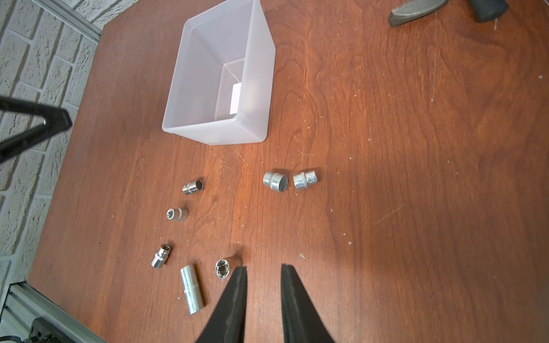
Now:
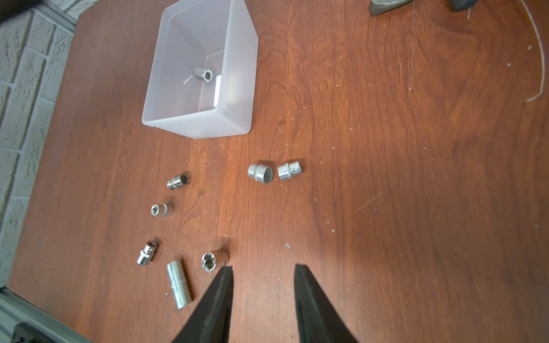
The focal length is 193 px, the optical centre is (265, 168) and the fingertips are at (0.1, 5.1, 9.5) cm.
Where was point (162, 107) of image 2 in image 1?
[182, 115]
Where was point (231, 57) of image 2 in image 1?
[250, 67]
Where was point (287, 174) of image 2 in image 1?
[303, 183]
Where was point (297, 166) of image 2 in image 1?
[313, 175]
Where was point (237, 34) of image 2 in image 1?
[256, 44]
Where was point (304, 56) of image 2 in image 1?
[321, 66]
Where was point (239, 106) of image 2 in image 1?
[256, 115]
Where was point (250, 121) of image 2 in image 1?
[266, 129]
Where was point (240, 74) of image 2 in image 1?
[258, 83]
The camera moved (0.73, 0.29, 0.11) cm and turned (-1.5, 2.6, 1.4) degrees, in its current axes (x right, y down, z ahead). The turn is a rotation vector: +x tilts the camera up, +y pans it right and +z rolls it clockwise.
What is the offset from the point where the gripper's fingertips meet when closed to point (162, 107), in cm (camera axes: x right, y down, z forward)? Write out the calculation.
In image 1: (182, 115)
Lens distortion: small
Without the rotation = (182, 115) rotated by (1.5, -2.6, -1.4) degrees = (169, 111)
Parallax in x = 169 − 162 = 7 px, too small to triangulate
Estimated depth ≈ 23.6 cm
Right of the camera ≈ -12.6 cm
Down from the camera ≈ -6.9 cm
From the fingertips = (right, down, depth) − fingertips = (-12.6, -6.9, 23.6) − (0.1, 5.1, 9.5) = (-12.7, -12.0, 14.1) cm
Between the fingers? no
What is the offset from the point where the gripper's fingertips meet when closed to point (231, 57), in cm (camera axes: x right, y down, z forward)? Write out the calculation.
In image 1: (250, 67)
Lens distortion: small
Without the rotation = (250, 67) rotated by (1.5, -2.6, -1.4) degrees = (238, 60)
Parallax in x = 238 − 231 = 7 px, too small to triangulate
Estimated depth ≈ 18.9 cm
Right of the camera ≈ -3.4 cm
Down from the camera ≈ -10.2 cm
From the fingertips = (right, down, depth) − fingertips = (-3.4, -10.2, 18.9) − (0.1, 5.1, 9.5) = (-3.5, -15.3, 9.4) cm
Between the fingers? no
